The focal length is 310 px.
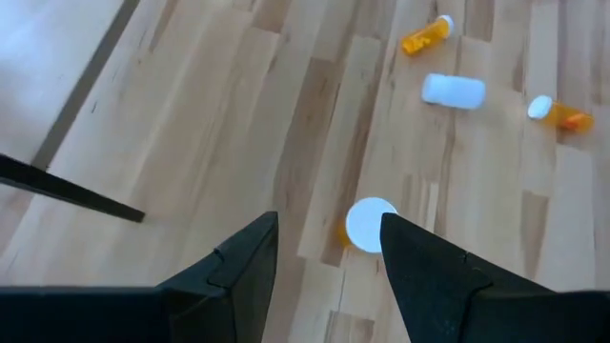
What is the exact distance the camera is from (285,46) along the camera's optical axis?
0.374m

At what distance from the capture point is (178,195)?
0.313m

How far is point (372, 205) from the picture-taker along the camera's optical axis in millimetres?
256

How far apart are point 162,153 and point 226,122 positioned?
2.94 inches

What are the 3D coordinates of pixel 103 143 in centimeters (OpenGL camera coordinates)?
(-21.5, 3.3, -32.4)

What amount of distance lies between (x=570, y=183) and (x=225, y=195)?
0.387 m

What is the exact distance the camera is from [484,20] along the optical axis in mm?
409

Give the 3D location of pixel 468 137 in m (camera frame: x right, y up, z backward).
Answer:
(0.188, 0.042, -0.357)

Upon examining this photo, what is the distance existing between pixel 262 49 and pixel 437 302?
36.1 cm

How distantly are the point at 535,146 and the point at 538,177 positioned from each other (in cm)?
3.9

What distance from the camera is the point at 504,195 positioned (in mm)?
339

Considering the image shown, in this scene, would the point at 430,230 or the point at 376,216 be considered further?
the point at 430,230

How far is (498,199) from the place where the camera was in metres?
0.337

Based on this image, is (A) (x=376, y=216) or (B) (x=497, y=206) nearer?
(A) (x=376, y=216)

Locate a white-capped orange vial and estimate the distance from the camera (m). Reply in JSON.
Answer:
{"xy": [367, 226], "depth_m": 0.252}

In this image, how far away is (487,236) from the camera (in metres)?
0.324

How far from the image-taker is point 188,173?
321 millimetres

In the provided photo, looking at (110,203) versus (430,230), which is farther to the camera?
(430,230)
